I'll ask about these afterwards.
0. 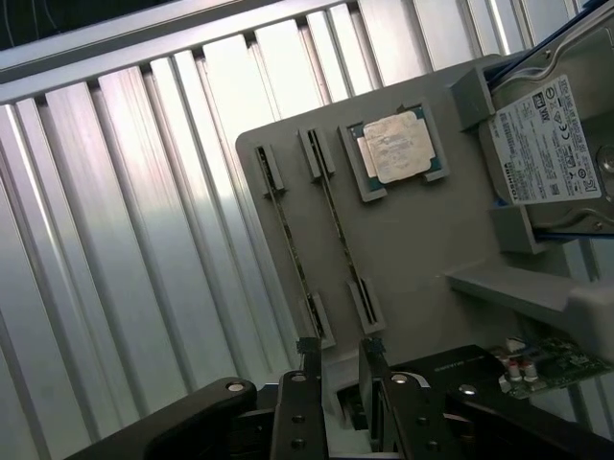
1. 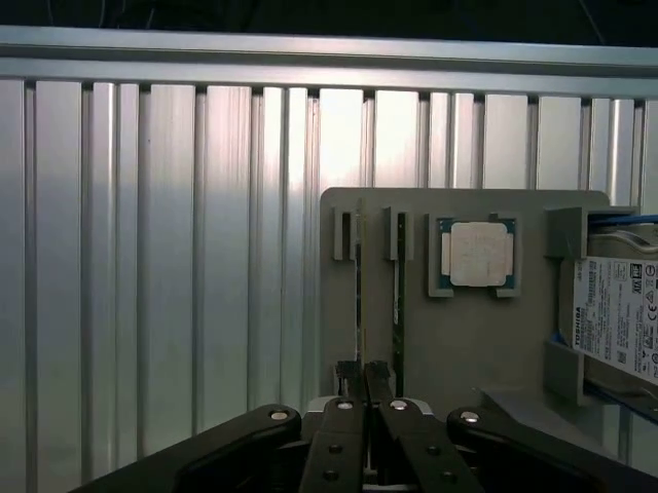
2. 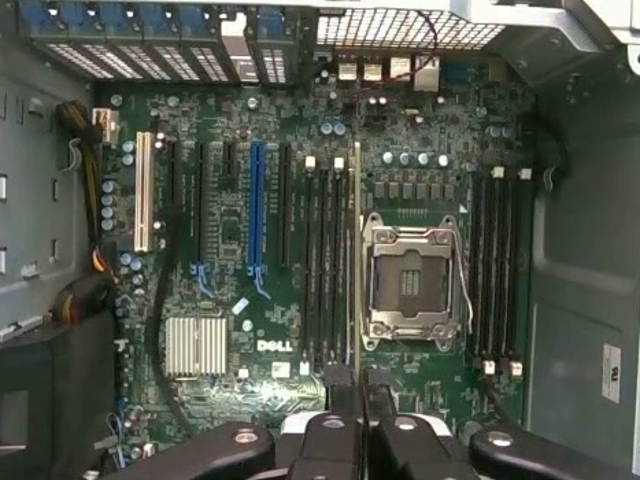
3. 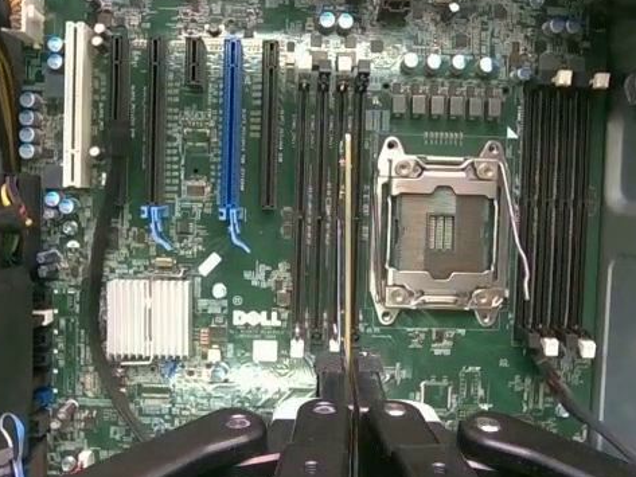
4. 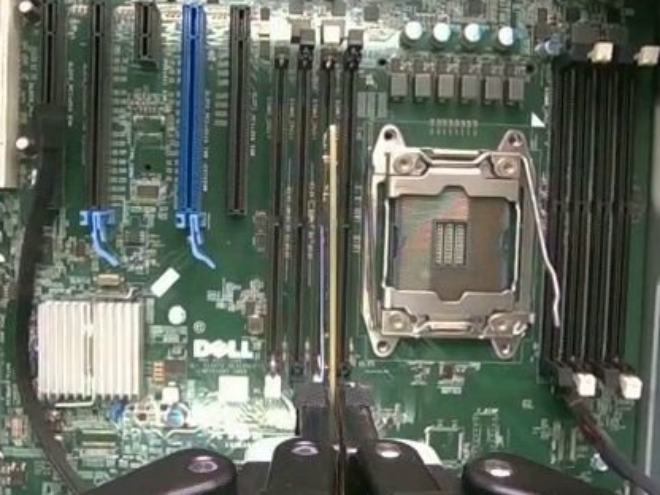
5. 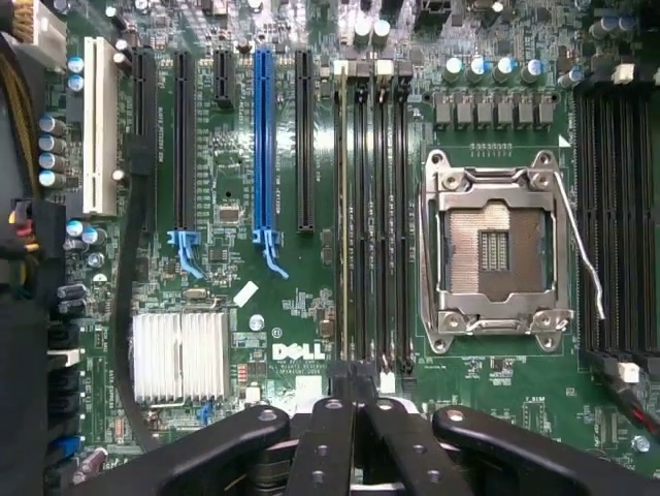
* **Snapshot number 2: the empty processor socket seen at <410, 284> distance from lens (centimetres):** 40.5
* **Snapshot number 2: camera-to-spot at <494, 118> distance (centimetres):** 40.2
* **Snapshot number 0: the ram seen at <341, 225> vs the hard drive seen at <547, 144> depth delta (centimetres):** 5.7
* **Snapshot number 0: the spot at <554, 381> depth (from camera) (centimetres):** 20.3
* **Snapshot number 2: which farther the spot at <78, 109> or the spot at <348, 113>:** spot at <348, 113>
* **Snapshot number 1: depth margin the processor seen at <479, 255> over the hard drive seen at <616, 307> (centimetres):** 4.6
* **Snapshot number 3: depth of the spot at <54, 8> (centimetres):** 27.5
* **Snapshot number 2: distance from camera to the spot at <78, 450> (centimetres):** 32.5
